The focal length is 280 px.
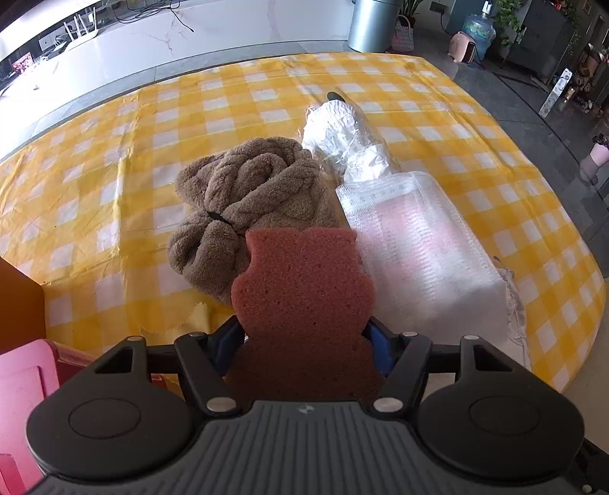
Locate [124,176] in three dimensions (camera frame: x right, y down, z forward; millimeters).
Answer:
(-183, -80, 237)

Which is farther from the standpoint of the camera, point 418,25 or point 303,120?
point 418,25

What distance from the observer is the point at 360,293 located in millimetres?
141

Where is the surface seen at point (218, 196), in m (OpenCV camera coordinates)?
(-0.058, -0.038, 0.178)

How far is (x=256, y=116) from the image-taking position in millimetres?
291

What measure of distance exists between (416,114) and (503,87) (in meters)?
1.997

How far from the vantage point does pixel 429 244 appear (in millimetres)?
161

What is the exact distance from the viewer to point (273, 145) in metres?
0.204

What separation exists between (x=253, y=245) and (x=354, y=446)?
4.68 inches

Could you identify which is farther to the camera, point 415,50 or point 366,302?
point 415,50

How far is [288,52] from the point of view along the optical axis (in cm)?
118.3

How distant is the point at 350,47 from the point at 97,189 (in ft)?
5.275

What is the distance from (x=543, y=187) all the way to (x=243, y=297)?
437 millimetres

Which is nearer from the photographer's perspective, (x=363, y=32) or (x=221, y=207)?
(x=221, y=207)

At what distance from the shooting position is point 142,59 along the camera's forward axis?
101.5 cm

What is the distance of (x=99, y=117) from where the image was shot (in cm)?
28.7

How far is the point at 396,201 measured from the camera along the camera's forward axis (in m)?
0.168

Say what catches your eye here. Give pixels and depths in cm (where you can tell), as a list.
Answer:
- metal bin (373, 23): 109.0 cm
- orange box wall (18, 300)
- pink container (23, 396)
- reddish-brown bear-shaped sponge (305, 300): 13.7 cm
- brown fluffy garment (251, 201): 17.4 cm
- yellow checked tablecloth (114, 179): 23.6 cm
